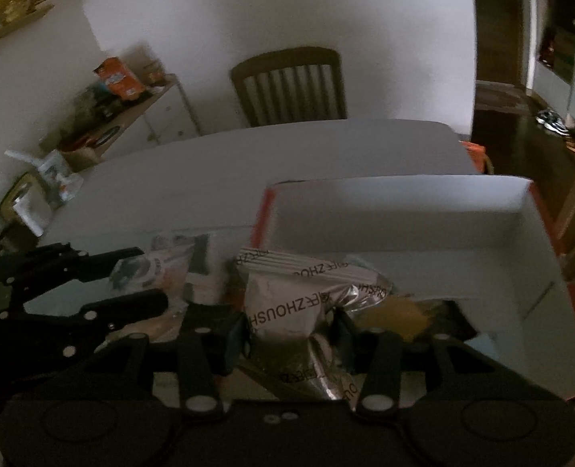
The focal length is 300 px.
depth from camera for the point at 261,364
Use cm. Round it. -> Looks like 12 centimetres.
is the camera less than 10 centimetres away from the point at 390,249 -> no
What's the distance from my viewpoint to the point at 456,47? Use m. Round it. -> Around 0.85 metres.
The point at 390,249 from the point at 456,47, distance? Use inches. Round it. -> The distance is about 41 inches.
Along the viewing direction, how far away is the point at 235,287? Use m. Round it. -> Roughly 0.35 metres from the viewpoint.
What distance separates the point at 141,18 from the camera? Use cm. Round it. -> The depth is 92 centimetres.
